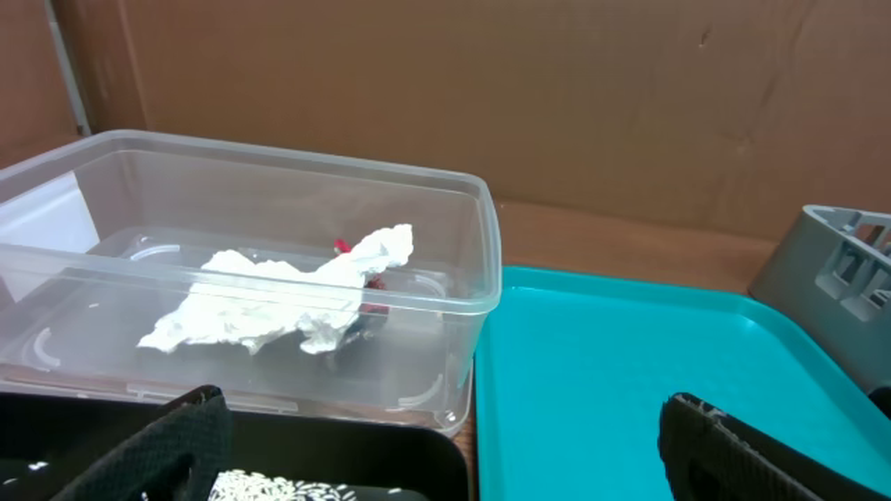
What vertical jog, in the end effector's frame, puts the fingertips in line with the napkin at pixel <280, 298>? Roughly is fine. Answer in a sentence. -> The up/down offset of the napkin at pixel <280, 298> from the tool axis, in the gripper's own frame, is 5 cm down.
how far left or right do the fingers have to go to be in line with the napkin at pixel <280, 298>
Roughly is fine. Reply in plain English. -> Roughly 9 cm to the left for the napkin at pixel <280, 298>.
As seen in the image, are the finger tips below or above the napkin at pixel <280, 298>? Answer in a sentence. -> The finger tips appear below the napkin at pixel <280, 298> in the image.
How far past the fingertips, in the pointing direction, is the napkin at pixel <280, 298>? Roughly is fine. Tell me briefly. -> Approx. 13 cm.
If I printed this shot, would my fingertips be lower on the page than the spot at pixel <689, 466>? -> No.
